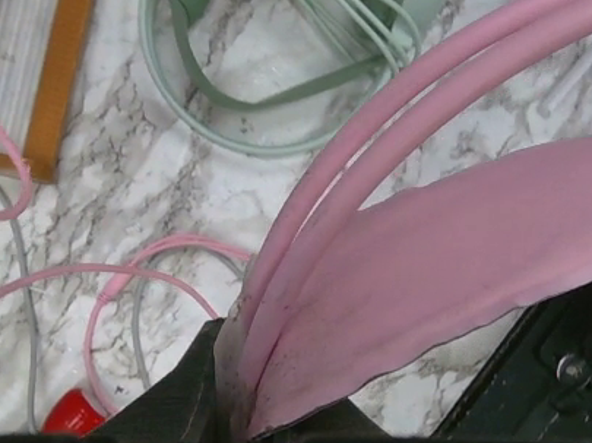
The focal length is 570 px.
**Question:** what is distance of the surface at x=82, y=260 to the camera
Round it. Reply in plain English.
**Answer:** The camera is 40 centimetres from the surface at x=82, y=260.

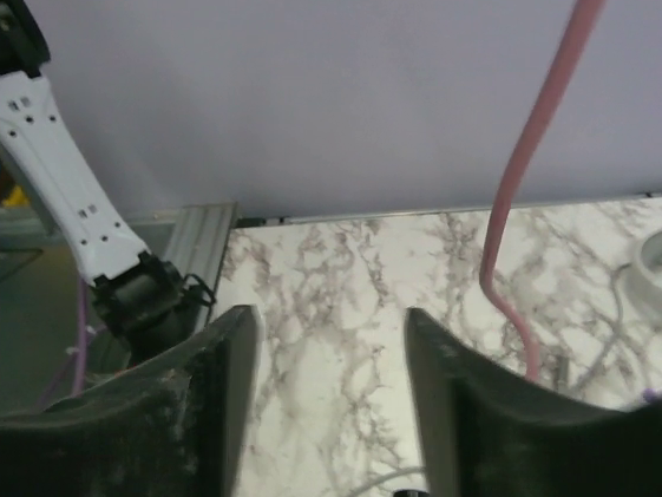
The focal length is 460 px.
**Question:** what is distance of the surface at x=574, y=246 to the camera
Round it. Reply in plain English.
**Answer:** The camera is 65 centimetres from the surface at x=574, y=246.

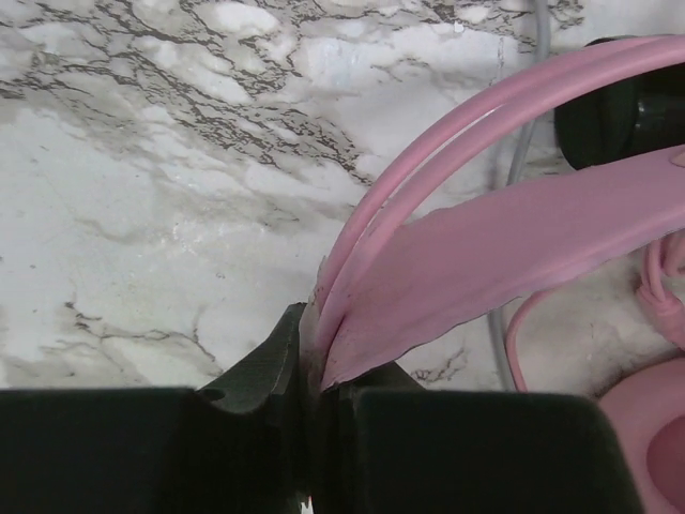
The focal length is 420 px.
**Question:** what is distance of the surface at x=218, y=397 to the camera
Round it. Reply in plain English.
**Answer:** The camera is 7 centimetres from the surface at x=218, y=397.

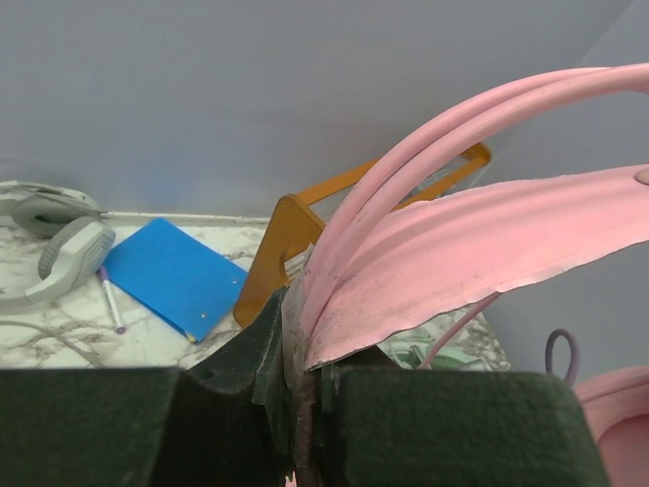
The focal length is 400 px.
**Question:** what is distance of the surface at x=304, y=120 to the camera
Round it. Reply in plain English.
**Answer:** The camera is 68 centimetres from the surface at x=304, y=120.

